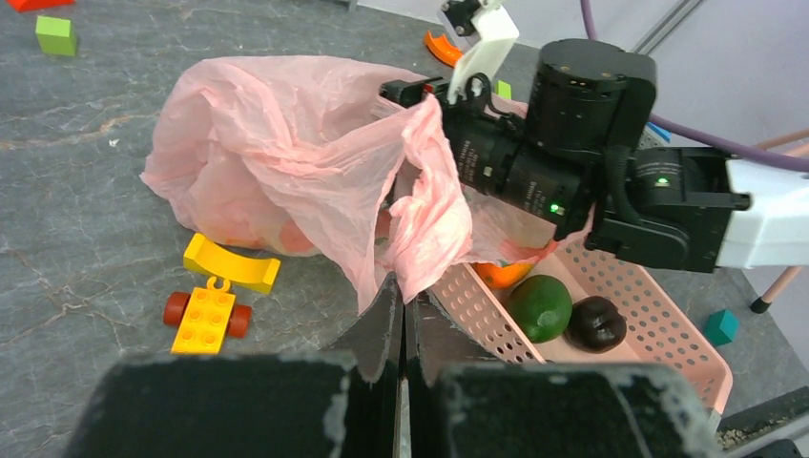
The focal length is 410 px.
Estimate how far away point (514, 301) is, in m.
0.429
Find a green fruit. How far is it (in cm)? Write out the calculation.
Location: (540, 302)
Edge pixels: (523, 282), (562, 332)
Apparent span = sqrt((562 - 523)^2 + (332 - 282)^2) = 63 px
True span ≈ 6.2 cm
Depth = focal length * true span / apparent span = 410 * 6.2 / 63 = 40.3 cm
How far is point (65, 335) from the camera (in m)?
0.300
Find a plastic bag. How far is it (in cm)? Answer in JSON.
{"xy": [284, 145], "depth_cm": 22.0}
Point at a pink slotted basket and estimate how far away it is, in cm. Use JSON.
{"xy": [664, 341], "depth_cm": 47.6}
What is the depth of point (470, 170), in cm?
30.5
